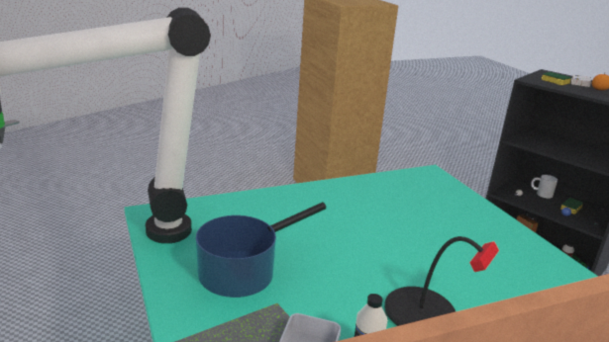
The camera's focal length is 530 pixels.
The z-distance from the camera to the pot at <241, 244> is 4.7 feet.
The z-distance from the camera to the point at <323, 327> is 3.8 feet.
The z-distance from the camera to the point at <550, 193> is 8.8 feet.
